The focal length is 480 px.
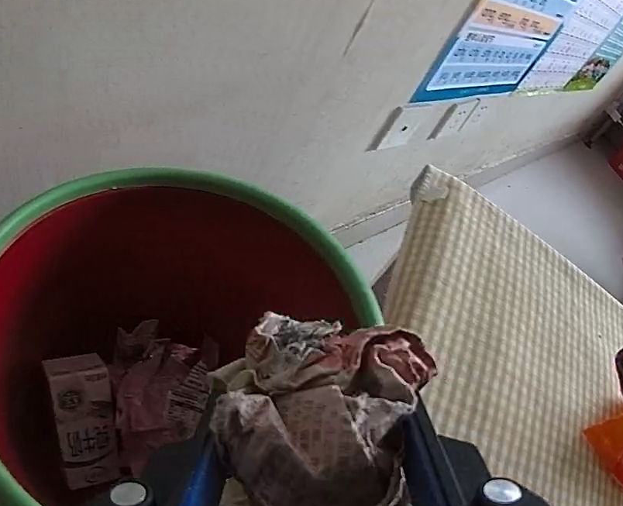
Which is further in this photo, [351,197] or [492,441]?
[351,197]

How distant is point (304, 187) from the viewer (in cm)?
68.1

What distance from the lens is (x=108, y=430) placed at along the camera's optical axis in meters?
0.348

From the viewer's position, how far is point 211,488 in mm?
86

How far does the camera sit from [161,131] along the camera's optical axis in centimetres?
40.0

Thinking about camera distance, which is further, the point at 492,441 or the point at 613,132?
the point at 613,132

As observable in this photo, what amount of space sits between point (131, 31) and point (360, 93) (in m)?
0.332

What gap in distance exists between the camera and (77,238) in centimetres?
29.5

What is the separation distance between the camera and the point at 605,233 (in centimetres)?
162.5

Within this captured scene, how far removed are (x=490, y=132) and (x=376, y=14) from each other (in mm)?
694

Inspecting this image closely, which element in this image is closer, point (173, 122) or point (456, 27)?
point (173, 122)

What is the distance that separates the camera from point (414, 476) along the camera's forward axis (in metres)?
0.086

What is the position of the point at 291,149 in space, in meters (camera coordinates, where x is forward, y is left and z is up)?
(0.574, 0.024, 0.126)

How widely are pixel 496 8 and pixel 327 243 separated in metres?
0.503

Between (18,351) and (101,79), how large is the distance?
20.4cm

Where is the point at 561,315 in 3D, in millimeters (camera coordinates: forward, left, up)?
(421, -245, -59)

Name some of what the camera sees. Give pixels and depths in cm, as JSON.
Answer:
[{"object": "trash bin", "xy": [158, 330], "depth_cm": 42.8}, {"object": "yellow checked cloth", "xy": [514, 324], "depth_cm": 38.2}, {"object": "small pinkish carton", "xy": [80, 416], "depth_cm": 33.2}]

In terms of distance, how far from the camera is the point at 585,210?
1649 mm
